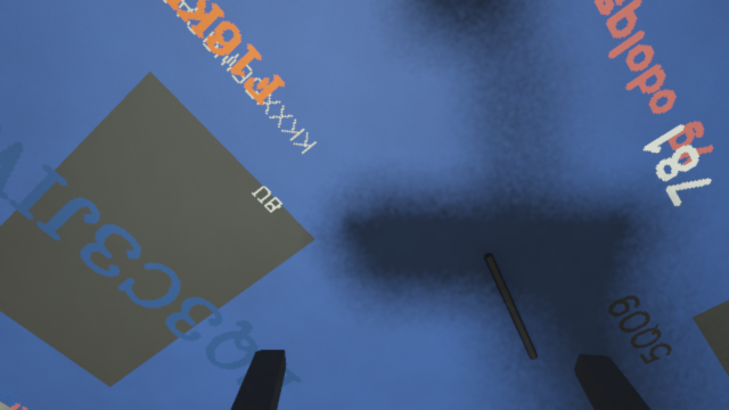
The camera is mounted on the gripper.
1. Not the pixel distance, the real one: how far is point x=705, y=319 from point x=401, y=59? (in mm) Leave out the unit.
173
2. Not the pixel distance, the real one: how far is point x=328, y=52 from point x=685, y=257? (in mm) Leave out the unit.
161
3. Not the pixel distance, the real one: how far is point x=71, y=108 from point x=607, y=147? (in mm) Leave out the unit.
192
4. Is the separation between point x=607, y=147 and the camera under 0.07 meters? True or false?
false
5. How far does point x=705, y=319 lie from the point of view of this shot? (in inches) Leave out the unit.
7.3
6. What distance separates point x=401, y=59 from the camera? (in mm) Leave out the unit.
142
